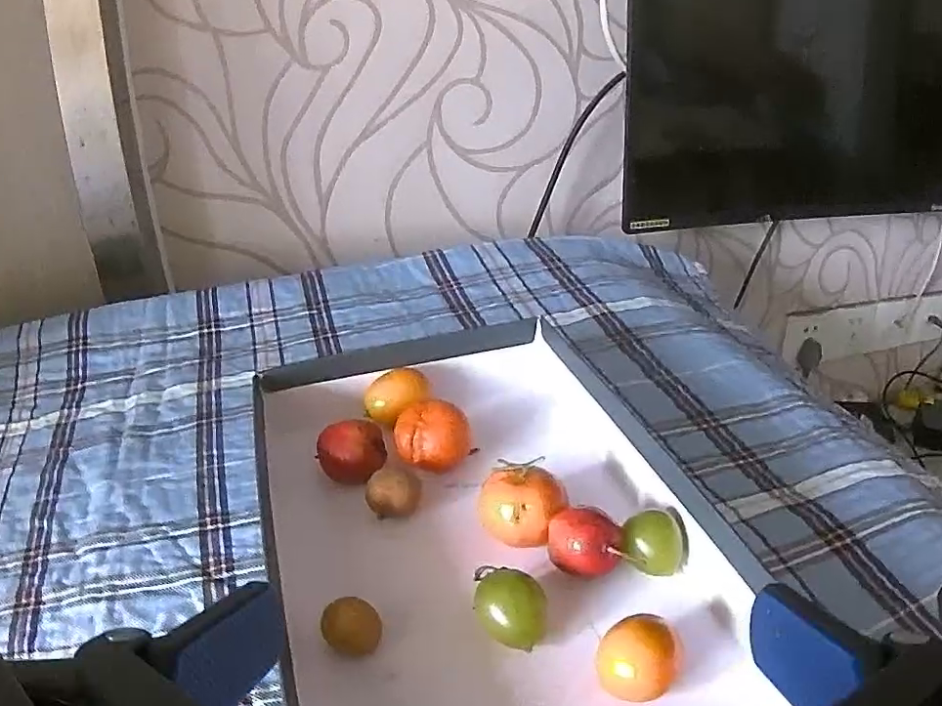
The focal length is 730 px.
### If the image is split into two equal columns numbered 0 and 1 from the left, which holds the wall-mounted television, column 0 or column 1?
column 1

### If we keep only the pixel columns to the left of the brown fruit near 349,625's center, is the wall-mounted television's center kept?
no

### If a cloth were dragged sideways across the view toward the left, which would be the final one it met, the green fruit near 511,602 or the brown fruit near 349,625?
the brown fruit

